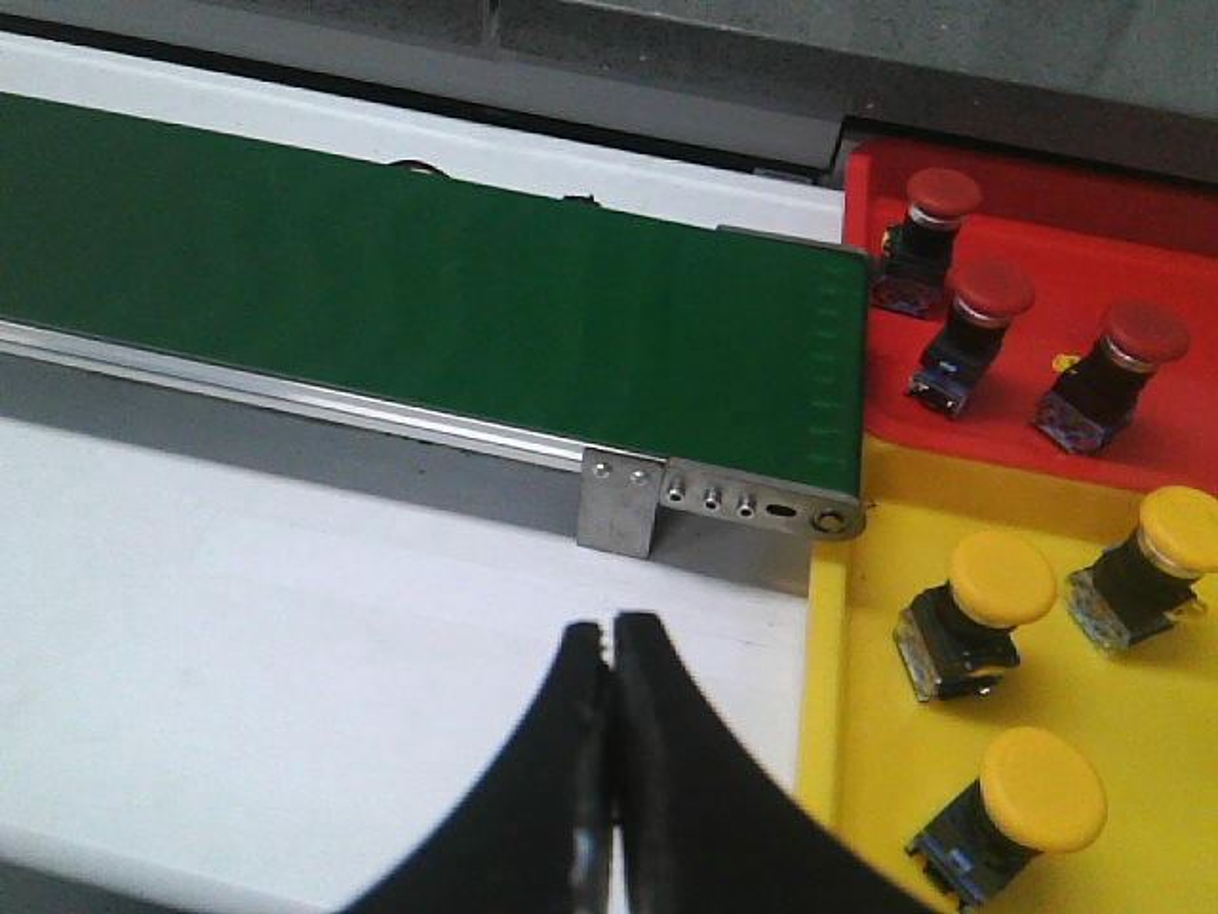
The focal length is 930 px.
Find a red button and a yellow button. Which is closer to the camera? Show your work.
Red button: pixel (941, 191), depth ≈ 48.2 cm
Yellow button: pixel (1003, 585), depth ≈ 33.2 cm
Compare the depths: 33.2 < 48.2
Closer: yellow button
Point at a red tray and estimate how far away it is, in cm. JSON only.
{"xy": [1097, 238], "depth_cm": 59.0}
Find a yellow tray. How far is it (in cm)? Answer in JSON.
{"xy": [885, 756], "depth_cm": 36.8}
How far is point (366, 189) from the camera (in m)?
0.463
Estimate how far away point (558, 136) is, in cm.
63.3
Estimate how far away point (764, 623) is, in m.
0.405
